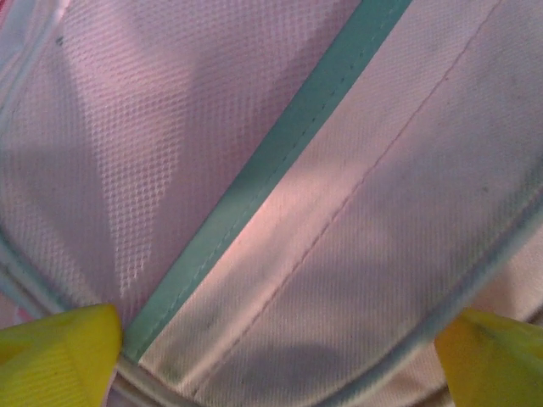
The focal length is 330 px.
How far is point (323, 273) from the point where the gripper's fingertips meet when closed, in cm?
2.0

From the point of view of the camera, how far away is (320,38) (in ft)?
0.29

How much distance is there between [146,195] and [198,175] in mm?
16

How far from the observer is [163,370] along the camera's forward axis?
0.10 m

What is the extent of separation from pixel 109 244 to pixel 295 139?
6.2 cm

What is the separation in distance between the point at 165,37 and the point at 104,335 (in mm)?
83

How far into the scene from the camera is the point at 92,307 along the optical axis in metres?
0.09

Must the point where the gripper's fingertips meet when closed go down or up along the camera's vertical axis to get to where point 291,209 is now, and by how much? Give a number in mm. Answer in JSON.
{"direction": "up", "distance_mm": 32}

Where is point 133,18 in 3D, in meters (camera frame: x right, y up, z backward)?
(-0.040, 0.054, -0.095)

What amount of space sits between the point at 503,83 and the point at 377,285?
6.5 centimetres

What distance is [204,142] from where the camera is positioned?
0.09 metres

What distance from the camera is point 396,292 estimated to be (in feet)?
0.30

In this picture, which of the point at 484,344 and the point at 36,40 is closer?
the point at 484,344

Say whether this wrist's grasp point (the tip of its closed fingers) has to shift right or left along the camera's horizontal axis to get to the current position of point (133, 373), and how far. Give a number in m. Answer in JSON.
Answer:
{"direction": "left", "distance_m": 0.042}

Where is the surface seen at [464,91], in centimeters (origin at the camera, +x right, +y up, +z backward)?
(5.3, 3.0, -9.0)

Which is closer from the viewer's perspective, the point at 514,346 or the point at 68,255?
the point at 514,346

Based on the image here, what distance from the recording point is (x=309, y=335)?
9.4 cm

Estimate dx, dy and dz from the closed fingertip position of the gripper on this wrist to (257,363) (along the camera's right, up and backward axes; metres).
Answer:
(-0.005, -0.013, -0.004)

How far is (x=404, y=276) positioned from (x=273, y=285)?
0.04m

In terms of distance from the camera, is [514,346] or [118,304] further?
[118,304]

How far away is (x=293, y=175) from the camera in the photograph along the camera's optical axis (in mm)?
92

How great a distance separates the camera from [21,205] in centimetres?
10.0

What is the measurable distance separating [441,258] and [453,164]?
0.03m

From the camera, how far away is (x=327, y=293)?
93 mm

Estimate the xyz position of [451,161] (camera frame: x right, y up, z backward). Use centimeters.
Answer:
(4.9, 1.1, -8.9)
